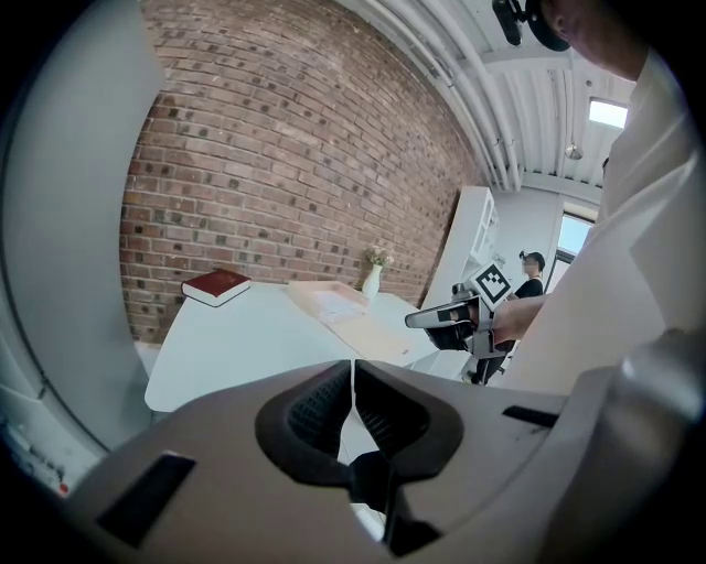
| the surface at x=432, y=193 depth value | 135.1 centimetres |
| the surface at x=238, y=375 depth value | 30.2 centimetres |
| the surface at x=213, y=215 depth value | 56.5 centimetres |
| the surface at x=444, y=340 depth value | 30.5 centimetres |
